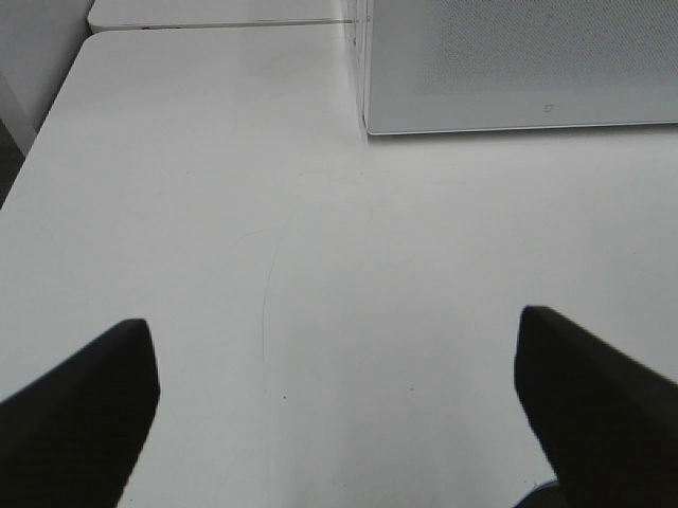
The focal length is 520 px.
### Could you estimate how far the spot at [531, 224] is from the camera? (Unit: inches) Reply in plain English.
I'd estimate 18.1 inches.

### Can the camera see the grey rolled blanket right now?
no

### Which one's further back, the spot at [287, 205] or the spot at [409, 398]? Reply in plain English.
The spot at [287, 205] is more distant.

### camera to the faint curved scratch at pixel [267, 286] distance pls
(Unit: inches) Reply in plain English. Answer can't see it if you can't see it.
The camera is 16.8 inches from the faint curved scratch at pixel [267, 286].

